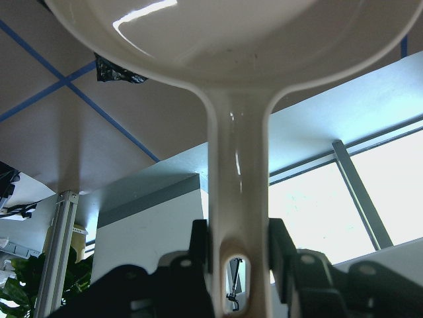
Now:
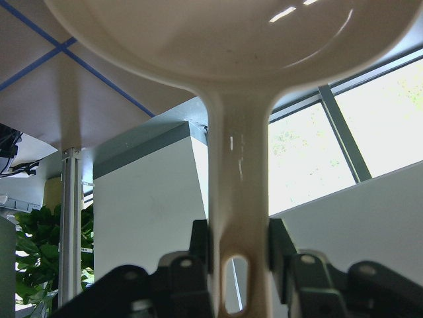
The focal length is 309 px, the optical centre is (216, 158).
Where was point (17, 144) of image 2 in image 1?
[14, 183]
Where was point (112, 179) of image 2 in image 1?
[116, 229]
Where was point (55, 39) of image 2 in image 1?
[60, 72]
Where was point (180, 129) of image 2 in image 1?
[190, 181]
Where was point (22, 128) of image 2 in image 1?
[18, 166]
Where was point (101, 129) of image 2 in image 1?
[102, 172]
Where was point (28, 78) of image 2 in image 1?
[28, 112]
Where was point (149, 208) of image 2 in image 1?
[151, 263]
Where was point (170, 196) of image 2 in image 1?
hidden
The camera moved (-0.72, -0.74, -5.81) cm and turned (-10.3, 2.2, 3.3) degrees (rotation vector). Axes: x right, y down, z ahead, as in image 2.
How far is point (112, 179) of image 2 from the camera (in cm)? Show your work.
Same point in image 1: (116, 229)
Lens distortion: small
Corrected for the turn = (116, 229) rotated by (10.3, -2.2, -3.3) degrees = (108, 179)
Shift in x = 108 - 112 = -4 px, too small to triangulate
Depth ≈ 214.6 cm
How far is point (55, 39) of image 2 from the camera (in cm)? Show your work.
Same point in image 1: (60, 72)
Lens distortion: small
Corrected for the turn = (60, 72) rotated by (10.3, -2.2, -3.3) degrees = (27, 16)
Shift in x = 27 - 55 = -28 px
Pixels from centre = 27 - 216 = -189 px
Depth = (focal length · move right - pixels from centre · move ahead) / shift = (309 · (-0.72) - (-189) · (-5.81)) / (-28) = (-222.48 - 1098.09) / (-28) = -1320.57 / (-28) = 47.2 cm
